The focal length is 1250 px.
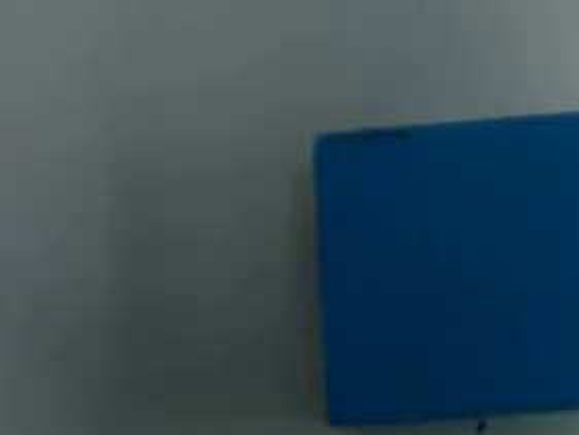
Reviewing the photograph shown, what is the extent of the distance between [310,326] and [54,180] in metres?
0.06

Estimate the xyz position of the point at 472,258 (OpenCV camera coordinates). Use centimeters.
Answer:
(3.1, 0.7, 21.0)

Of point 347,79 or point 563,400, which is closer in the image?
point 563,400

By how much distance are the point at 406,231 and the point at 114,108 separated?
0.09 meters

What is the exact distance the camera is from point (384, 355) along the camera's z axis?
0.685 feet

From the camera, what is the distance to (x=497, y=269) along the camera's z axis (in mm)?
209

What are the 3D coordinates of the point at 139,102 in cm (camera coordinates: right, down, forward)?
(-3.2, -2.4, 27.5)

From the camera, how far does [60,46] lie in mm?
279

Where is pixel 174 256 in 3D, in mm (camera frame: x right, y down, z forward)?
(-24, 8, 268)

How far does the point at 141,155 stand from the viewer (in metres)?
0.27

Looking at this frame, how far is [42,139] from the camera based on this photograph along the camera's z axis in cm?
27.6

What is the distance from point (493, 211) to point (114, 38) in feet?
0.34

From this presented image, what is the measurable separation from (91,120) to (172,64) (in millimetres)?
21

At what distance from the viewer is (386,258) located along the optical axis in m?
0.21

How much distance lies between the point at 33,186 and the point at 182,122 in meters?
0.03

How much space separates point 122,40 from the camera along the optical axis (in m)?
0.28

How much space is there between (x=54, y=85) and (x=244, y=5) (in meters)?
0.04

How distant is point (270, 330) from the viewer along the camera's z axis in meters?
0.26

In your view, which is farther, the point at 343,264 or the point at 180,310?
the point at 180,310

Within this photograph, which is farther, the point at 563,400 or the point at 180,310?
the point at 180,310

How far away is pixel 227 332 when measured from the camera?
26.4 centimetres
